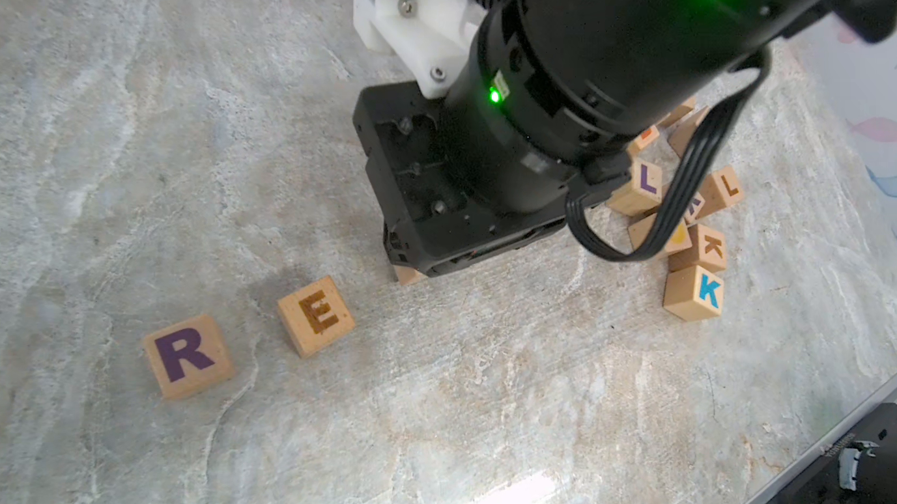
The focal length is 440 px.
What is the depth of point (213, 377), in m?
0.204
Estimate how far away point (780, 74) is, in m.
0.498
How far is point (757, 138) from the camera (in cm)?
45.6
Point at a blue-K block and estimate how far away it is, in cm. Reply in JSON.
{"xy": [693, 294], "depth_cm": 33.4}
